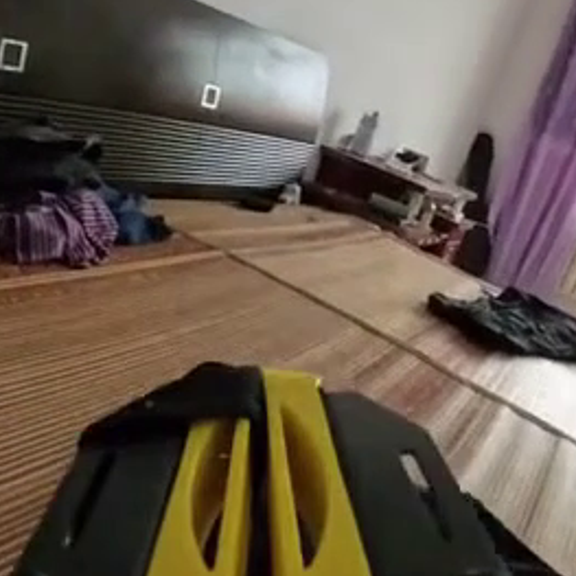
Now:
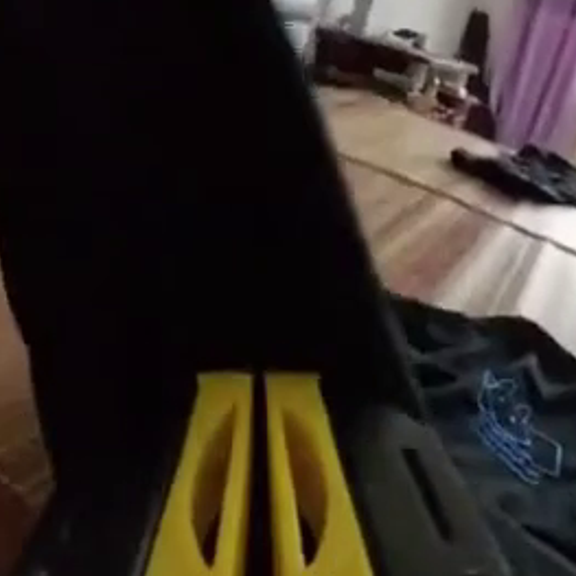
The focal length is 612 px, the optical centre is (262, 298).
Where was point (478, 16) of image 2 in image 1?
[484, 138]
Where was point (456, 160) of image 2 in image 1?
[433, 306]
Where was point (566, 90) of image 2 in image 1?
[563, 217]
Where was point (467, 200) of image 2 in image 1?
[433, 355]
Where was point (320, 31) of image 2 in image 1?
[323, 151]
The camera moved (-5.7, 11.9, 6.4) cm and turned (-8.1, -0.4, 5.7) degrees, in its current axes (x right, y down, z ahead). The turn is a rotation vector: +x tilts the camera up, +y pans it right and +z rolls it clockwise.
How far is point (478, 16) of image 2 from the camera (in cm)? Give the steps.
Same point in image 1: (484, 138)
Lens distortion: too large to triangulate
Depth by eye ≈ 477.7 cm
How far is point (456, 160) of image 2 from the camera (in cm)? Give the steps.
Same point in image 1: (433, 306)
Lens distortion: too large to triangulate
Depth by eye ≈ 171.8 cm
